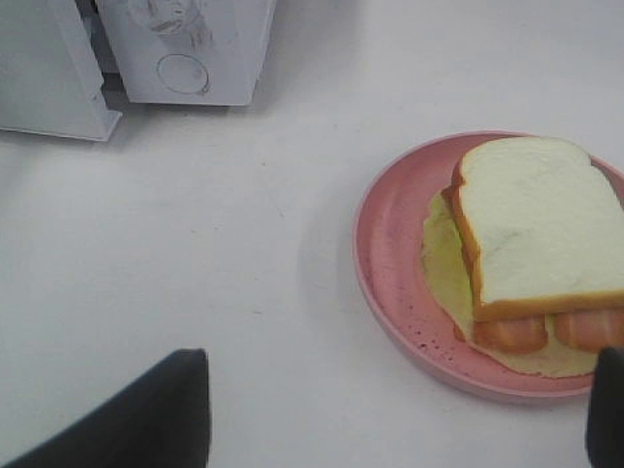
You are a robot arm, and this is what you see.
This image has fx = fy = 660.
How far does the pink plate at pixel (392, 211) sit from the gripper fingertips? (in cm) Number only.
33.7

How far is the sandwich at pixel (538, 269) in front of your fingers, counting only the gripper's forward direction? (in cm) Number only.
24.2

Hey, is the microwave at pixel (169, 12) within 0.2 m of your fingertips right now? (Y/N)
N

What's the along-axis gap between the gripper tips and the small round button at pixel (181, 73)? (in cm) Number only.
39.8

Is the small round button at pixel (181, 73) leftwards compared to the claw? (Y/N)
Y

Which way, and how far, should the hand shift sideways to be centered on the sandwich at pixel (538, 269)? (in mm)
83 to the right

